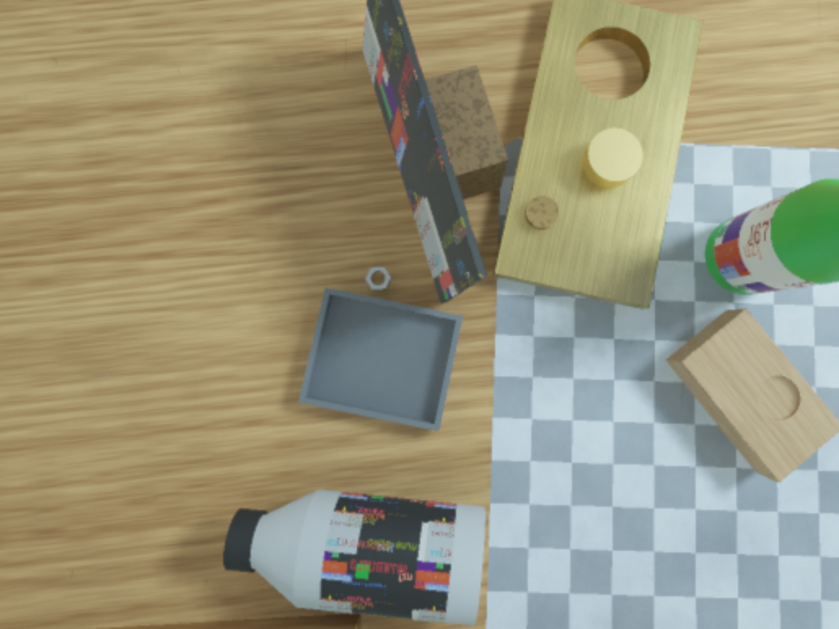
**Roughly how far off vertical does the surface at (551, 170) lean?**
Around 90°.

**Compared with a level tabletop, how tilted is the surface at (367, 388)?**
Around 0°.

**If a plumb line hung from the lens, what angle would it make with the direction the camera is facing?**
Around 4°.

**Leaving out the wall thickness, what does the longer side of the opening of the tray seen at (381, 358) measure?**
Around 2.9 inches.

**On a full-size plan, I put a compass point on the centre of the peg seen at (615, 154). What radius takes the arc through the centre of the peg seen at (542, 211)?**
Around 2.0 inches.

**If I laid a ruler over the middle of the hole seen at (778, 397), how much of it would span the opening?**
Around 0.9 inches.

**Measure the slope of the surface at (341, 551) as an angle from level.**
Around 17°.

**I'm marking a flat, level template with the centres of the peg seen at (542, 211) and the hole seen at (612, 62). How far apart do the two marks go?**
Around 4.0 inches.

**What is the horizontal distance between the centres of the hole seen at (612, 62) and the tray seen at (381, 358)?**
Around 8.7 inches.

